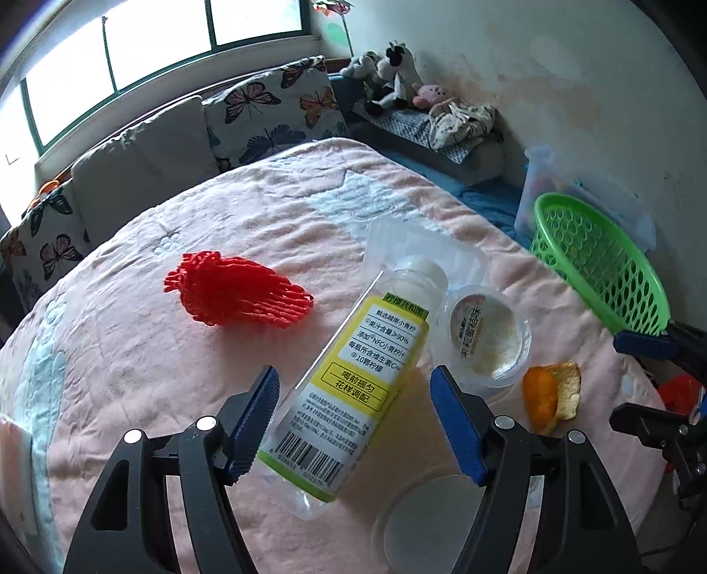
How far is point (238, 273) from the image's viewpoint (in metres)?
0.189

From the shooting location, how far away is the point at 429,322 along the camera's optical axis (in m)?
0.140

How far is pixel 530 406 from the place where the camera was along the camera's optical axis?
0.461ft

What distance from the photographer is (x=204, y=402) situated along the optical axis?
6.42 inches

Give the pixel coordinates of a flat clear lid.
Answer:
(424, 508)

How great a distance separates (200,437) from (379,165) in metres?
0.380

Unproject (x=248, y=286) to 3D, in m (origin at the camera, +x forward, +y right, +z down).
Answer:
(0.191, -0.077, -0.010)

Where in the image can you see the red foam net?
[234, 296]

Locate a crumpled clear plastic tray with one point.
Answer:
[398, 239]

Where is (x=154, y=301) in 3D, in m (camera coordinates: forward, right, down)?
(0.222, -0.200, 0.001)

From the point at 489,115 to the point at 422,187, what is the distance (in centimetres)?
84.9

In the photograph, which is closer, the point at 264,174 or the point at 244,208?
the point at 244,208

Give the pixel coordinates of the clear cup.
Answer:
(486, 336)

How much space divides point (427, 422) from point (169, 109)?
113.0cm

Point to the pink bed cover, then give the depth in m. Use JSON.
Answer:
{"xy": [133, 362], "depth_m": 0.181}

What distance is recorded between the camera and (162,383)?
17.0 centimetres

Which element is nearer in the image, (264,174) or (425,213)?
(425,213)

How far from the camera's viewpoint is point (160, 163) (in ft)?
2.247

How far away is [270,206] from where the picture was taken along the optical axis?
0.986ft

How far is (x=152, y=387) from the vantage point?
0.168 metres

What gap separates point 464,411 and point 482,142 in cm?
101.6

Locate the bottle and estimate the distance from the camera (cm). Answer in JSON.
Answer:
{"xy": [354, 384], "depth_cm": 11.7}

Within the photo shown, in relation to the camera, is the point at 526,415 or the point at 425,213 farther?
the point at 425,213
